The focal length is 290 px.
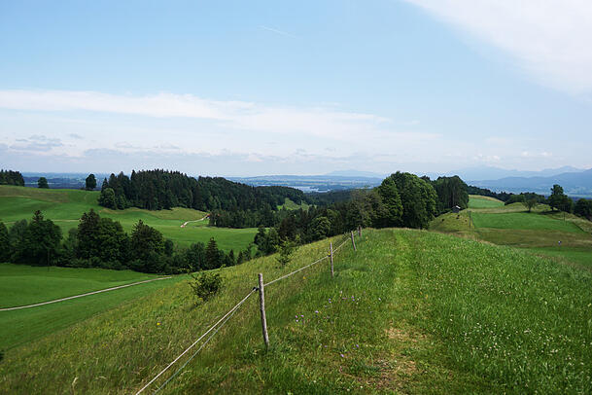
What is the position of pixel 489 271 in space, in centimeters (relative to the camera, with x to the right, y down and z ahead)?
(926, 356, 1391)

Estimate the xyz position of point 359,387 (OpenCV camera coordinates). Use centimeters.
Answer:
(122, 366, 559)

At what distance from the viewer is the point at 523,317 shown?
336 inches

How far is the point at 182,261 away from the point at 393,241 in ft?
221

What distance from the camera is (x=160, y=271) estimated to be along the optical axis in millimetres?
73312

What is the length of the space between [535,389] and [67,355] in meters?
12.7

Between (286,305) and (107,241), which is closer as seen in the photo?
(286,305)

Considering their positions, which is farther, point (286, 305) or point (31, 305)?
point (31, 305)

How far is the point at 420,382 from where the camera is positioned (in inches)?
230

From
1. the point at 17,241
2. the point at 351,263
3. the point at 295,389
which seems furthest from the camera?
the point at 17,241

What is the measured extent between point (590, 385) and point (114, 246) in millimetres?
86774

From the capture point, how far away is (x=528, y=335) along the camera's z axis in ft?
24.4

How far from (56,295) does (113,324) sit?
109 feet

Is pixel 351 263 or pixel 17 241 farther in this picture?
pixel 17 241

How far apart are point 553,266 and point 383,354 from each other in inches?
646

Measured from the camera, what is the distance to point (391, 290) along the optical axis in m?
11.2

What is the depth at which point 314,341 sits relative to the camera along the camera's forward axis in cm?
732

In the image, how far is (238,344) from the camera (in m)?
6.96

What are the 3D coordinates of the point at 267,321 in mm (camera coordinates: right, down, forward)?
(-815, 3585, 8406)

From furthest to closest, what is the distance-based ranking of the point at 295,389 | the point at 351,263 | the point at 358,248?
the point at 358,248 > the point at 351,263 > the point at 295,389

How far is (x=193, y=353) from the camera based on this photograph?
6.96 meters

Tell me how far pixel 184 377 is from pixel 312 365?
2.64m
